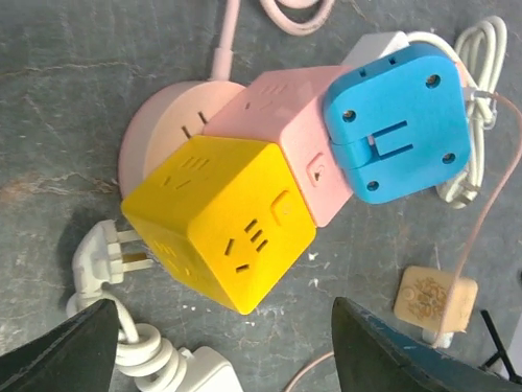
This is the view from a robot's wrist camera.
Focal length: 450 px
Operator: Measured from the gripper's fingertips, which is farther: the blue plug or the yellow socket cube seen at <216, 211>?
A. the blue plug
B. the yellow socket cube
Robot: A
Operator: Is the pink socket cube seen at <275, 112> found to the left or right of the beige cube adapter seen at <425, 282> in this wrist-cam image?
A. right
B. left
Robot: B
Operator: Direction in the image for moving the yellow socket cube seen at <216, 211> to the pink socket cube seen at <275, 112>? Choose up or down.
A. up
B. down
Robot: A
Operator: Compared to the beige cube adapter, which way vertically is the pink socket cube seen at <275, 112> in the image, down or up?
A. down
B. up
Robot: B
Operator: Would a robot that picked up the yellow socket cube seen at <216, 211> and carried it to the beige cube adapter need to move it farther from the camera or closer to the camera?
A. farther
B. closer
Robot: A
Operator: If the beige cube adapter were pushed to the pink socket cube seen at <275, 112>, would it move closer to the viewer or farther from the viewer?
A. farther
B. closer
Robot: B
